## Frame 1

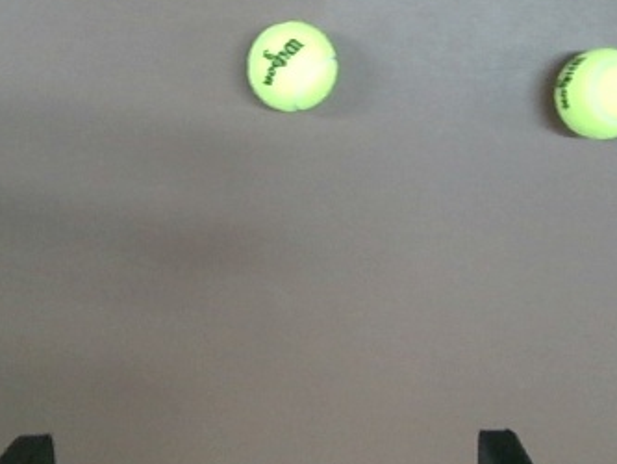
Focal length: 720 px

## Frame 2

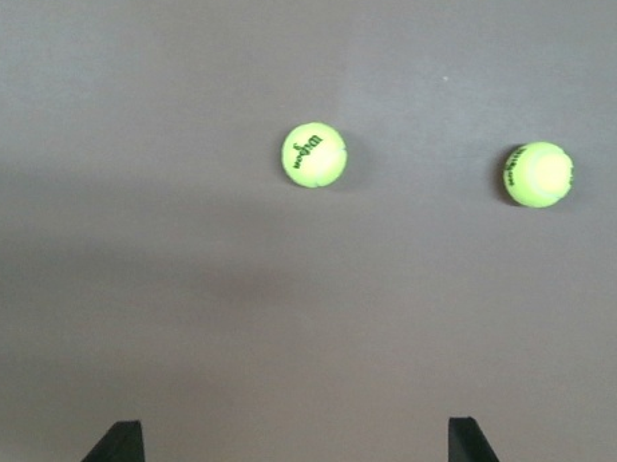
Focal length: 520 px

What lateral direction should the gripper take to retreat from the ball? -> Left.
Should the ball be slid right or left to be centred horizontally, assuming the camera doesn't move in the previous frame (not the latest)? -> Left.
